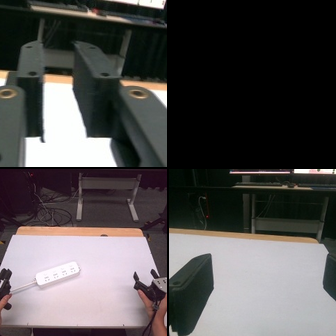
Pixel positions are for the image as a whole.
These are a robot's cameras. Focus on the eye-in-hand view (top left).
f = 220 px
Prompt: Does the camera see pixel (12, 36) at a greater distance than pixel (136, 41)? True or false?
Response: false

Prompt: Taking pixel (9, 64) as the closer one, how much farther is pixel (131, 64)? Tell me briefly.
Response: Looks like 2.3 ft.

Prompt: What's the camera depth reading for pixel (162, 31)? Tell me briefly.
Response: Roughly 4.8 ft from the viewpoint.

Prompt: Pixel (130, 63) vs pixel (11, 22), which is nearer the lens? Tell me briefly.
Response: Pixel (11, 22), it seems.

